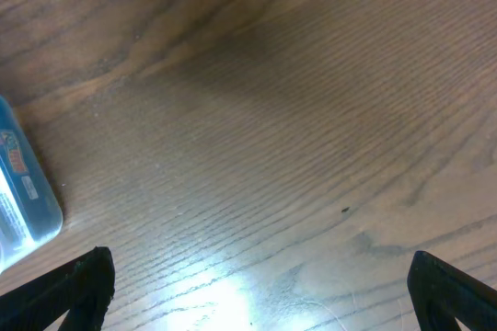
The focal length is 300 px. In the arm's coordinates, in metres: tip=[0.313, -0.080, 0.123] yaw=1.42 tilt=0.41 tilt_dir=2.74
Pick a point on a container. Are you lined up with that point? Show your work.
Container: pixel (15, 210)
Where the gripper would land: (242, 204)
Offset right in the picture ≈ -0.142 m
Offset up in the picture ≈ 0.003 m
Picture right, in the arm's axes = (cos(yaw), sin(yaw)) = (cos(1.42), sin(1.42)) = (0.150, 0.989)
Picture up, in the arm's axes = (-sin(yaw), cos(yaw)) = (-0.989, 0.150)
Move = offset right × picture right + offset up × picture up = -0.142 × (0.150, 0.989) + 0.003 × (-0.989, 0.150) = (-0.024, -0.140) m
Goal = tip + move = (0.313, -0.080) + (-0.024, -0.140) = (0.289, -0.220) m
Length of the move = √((-0.024)² + (-0.140)²) = 0.142 m
Lined up (within 0.02 m)? 0.142 ≥ 0.02, so no
